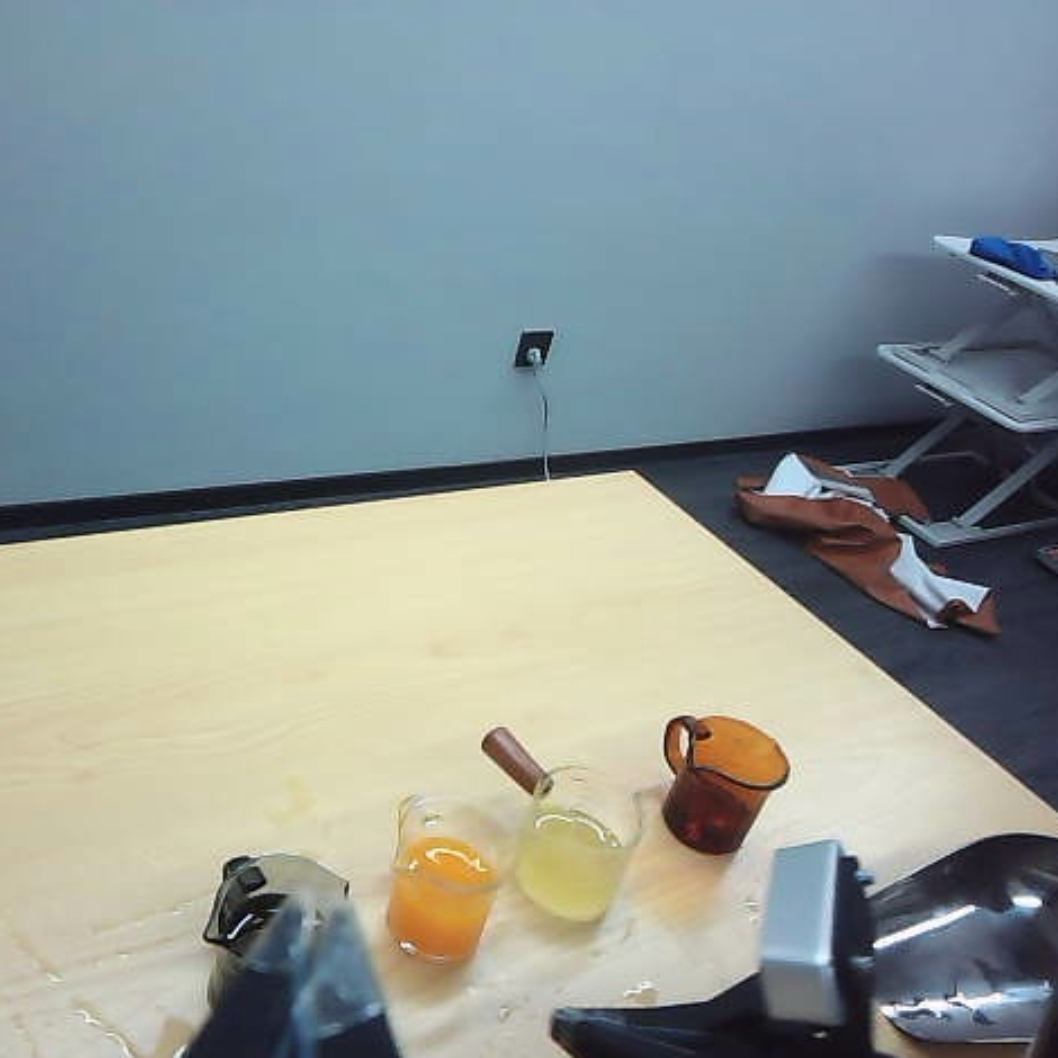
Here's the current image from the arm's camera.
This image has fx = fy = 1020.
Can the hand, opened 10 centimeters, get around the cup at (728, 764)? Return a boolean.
true

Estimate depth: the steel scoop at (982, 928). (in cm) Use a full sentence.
The distance between the lens and the steel scoop at (982, 928) is 56.6 centimeters.

